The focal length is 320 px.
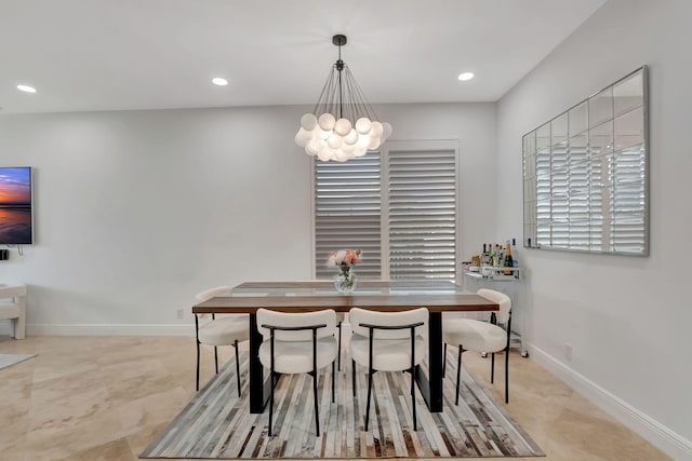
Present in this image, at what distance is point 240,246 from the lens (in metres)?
4.02

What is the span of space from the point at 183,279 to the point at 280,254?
4.20ft

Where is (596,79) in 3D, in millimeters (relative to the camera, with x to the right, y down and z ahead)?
(1860, -1125, 2367)

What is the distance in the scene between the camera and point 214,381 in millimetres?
2771

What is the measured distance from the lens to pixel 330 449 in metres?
1.88

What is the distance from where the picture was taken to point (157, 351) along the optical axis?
3.51 meters

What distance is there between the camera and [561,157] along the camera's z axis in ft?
8.92

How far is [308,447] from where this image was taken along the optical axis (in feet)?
6.25

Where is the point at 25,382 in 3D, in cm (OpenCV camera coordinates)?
(-282, 134, 280)

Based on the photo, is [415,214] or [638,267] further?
[415,214]

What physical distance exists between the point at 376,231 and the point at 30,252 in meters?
4.44

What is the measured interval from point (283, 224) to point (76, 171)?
9.03 feet

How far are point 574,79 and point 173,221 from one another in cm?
444

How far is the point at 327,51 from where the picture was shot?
9.11 feet

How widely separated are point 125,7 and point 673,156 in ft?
11.8

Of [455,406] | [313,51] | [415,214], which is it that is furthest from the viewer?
[415,214]

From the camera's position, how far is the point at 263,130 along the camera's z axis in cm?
399

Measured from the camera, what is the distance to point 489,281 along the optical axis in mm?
3324

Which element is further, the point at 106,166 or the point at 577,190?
the point at 106,166

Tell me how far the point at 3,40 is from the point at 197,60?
143 centimetres

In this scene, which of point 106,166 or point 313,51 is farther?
point 106,166

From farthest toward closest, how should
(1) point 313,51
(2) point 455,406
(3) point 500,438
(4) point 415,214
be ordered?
(4) point 415,214
(1) point 313,51
(2) point 455,406
(3) point 500,438

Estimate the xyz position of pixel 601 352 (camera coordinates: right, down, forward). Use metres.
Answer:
(1.86, 0.89, 2.32)
